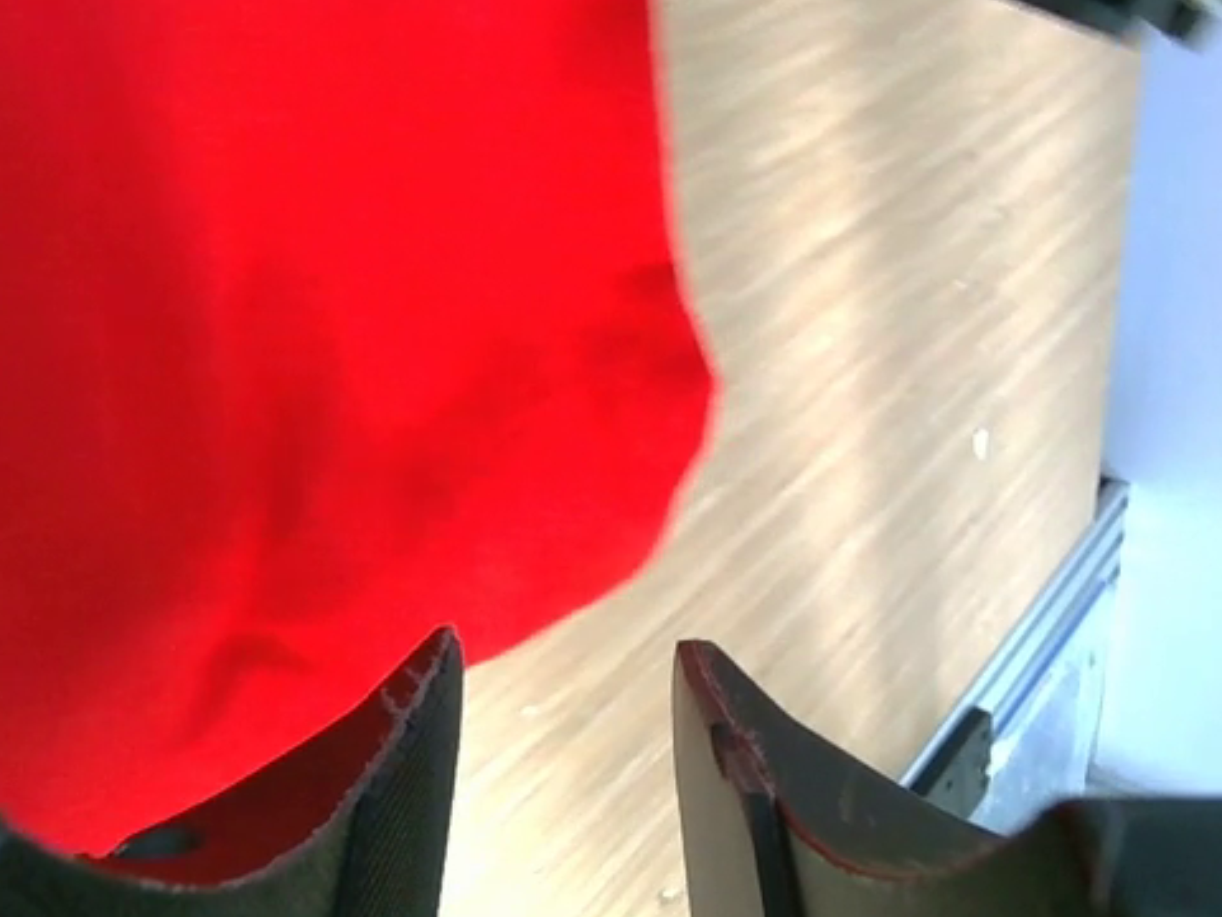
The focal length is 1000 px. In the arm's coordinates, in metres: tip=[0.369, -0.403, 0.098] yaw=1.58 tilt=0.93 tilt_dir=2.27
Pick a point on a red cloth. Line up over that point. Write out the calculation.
Red cloth: pixel (240, 341)
Going straight down, the gripper lands at: (364, 555)
Error right in the picture ≈ -0.017 m
Error up in the picture ≈ 0.040 m
Picture right, in the arm's axes = (cos(yaw), sin(yaw)) = (cos(1.58), sin(1.58)) = (-0.009, 1.000)
Picture up, in the arm's axes = (-sin(yaw), cos(yaw)) = (-1.000, -0.009)
Move = error right × picture right + error up × picture up = -0.017 × (-0.009, 1.000) + 0.040 × (-1.000, -0.009) = (-0.040, -0.017) m
New position = tip + move = (0.369, -0.403) + (-0.040, -0.017) = (0.329, -0.420) m
Distance to move = √((-0.040)² + (-0.017)²) = 0.043 m
Lined up to begin with (within 0.02 m)? 0.043 ≥ 0.02, so no
